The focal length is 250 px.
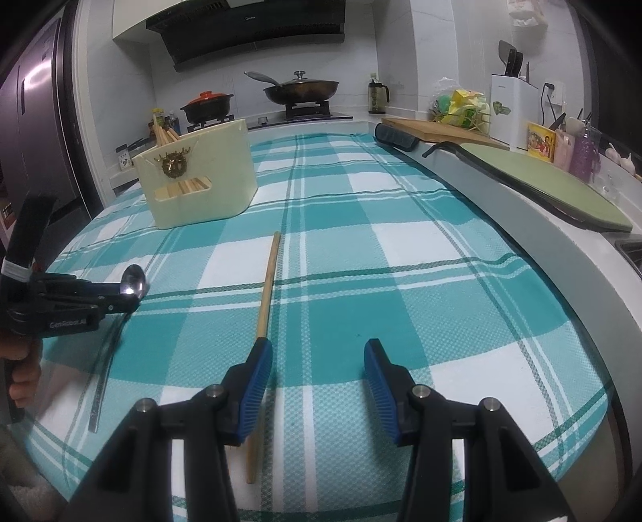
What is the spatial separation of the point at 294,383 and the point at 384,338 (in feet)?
0.21

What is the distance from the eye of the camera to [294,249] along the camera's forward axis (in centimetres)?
23.9

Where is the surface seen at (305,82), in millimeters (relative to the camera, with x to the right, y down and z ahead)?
(-40, -728, 707)

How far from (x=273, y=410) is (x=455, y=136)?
1.606 feet

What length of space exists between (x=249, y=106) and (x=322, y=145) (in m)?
0.79

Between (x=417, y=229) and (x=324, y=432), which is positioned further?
(x=417, y=229)

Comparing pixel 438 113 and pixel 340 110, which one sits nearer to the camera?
pixel 438 113

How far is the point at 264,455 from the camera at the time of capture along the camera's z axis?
102mm

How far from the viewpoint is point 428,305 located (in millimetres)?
170

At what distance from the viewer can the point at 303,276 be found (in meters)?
0.21

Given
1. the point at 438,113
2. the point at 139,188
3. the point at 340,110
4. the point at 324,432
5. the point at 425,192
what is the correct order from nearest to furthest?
the point at 324,432, the point at 425,192, the point at 139,188, the point at 438,113, the point at 340,110

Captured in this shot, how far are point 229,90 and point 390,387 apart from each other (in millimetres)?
1446

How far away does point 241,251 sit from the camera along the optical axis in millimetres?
249

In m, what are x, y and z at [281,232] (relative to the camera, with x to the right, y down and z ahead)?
(-0.039, -0.050, 0.268)

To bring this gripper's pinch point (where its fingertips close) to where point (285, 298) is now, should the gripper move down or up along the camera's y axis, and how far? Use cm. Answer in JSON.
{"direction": "up", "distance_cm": 2.1}

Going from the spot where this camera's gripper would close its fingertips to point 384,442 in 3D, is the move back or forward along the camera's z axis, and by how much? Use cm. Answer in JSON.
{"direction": "back", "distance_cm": 2.7}

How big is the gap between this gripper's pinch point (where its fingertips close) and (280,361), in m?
0.04

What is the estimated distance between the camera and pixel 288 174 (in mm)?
426

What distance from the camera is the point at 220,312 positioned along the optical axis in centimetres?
18.4

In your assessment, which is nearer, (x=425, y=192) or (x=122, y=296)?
(x=122, y=296)

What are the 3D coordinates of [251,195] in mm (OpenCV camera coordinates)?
(-97, -123, 345)

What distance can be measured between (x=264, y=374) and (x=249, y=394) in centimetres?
2.4

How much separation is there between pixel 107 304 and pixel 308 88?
94.8 centimetres

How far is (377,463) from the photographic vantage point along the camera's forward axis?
94mm

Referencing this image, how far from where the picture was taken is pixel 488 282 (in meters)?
0.18

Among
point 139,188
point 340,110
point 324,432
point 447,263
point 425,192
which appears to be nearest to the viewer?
point 324,432

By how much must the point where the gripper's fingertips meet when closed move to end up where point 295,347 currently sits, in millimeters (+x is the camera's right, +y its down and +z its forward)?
(-15, 8, 27)
